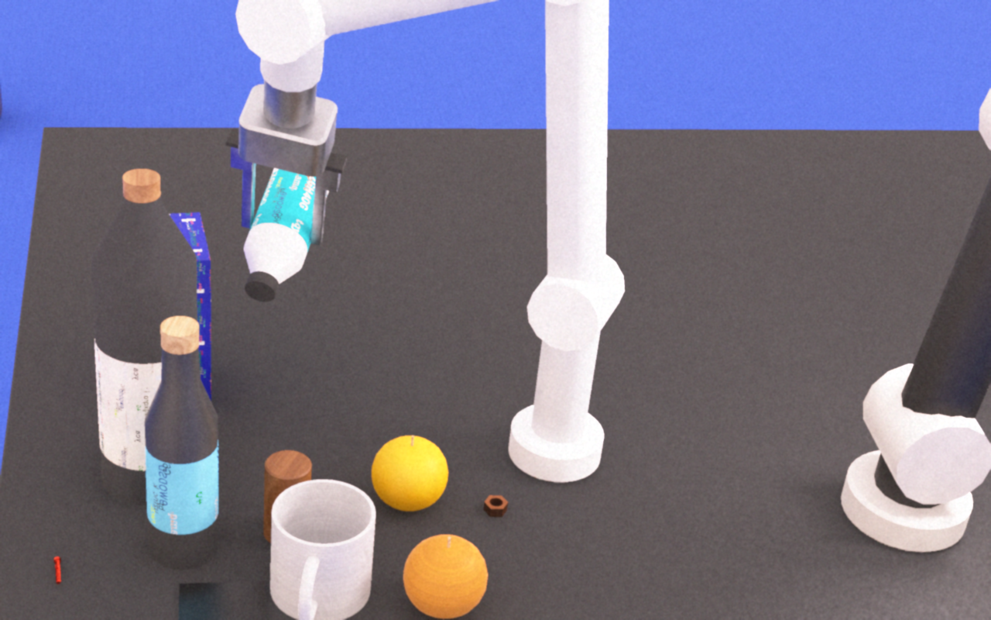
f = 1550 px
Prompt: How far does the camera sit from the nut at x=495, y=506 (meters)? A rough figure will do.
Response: 1.4 m, roughly.

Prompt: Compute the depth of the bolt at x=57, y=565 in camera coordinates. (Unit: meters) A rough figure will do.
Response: Approximately 1.3 m.

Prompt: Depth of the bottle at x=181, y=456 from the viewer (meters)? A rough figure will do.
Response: It's 1.3 m away.

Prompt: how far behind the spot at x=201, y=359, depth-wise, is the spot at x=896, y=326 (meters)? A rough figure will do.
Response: 0.3 m behind.

